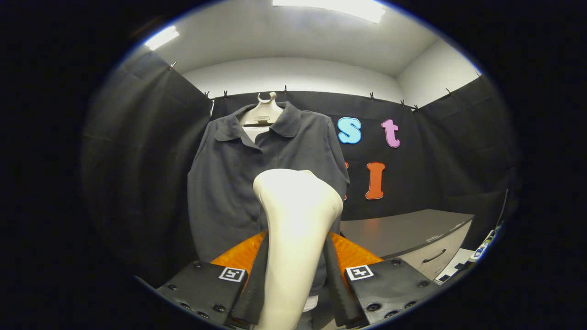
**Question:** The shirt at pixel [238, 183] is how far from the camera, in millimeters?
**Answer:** 385mm

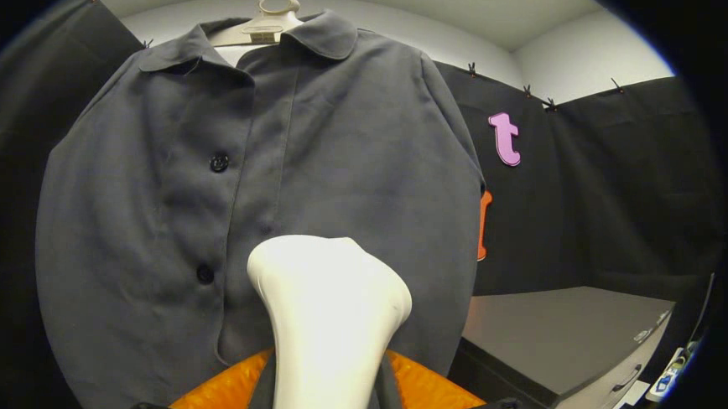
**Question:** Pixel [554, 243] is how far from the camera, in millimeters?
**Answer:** 1151mm

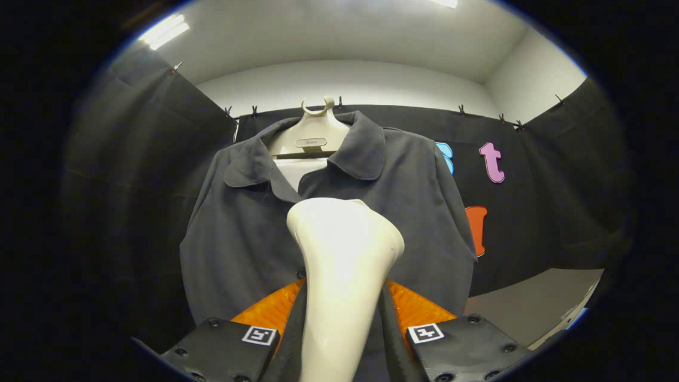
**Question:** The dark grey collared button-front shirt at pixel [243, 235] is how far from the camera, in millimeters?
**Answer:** 260mm

